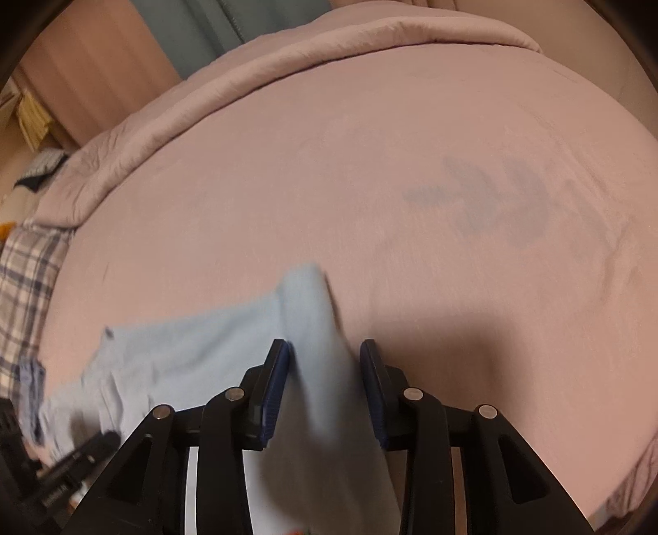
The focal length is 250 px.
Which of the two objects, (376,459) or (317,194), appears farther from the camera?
(317,194)

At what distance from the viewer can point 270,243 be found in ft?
0.537

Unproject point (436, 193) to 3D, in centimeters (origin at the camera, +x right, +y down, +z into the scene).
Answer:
(6.7, -5.6, 14.2)

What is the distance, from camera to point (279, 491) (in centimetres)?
8.4

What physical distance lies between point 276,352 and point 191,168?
1.053 ft

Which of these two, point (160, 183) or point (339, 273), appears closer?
point (339, 273)

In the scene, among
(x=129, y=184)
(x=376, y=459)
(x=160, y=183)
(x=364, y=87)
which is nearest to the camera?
(x=376, y=459)

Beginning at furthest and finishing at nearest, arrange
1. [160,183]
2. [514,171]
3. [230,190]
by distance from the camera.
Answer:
[160,183]
[230,190]
[514,171]

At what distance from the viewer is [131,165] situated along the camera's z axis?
1.503ft

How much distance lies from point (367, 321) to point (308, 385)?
40 mm

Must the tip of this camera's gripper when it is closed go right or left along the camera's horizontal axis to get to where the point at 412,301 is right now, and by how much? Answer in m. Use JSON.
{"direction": "right", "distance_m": 0.038}

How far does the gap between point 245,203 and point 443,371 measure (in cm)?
18.8

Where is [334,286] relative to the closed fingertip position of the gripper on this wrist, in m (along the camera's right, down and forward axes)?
(0.002, -0.035, 0.004)

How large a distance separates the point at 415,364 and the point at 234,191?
0.677 feet

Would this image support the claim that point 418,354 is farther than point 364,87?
No

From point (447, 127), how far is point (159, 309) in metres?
0.286

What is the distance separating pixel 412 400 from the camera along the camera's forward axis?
67mm

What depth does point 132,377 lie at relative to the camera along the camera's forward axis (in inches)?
5.44

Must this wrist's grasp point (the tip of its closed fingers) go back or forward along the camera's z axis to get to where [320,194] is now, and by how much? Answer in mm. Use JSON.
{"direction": "forward", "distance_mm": 42}

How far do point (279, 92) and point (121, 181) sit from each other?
507 mm

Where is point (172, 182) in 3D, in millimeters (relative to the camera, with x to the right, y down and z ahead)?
(-227, -144, 297)

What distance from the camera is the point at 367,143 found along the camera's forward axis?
0.187m

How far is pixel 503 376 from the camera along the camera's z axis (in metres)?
0.085

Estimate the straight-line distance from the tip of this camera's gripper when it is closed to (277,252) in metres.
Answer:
0.071

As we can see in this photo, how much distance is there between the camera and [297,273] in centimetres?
13.5

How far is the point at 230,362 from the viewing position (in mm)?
124

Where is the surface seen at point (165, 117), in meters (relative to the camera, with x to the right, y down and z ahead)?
(-0.383, -0.384, 0.406)
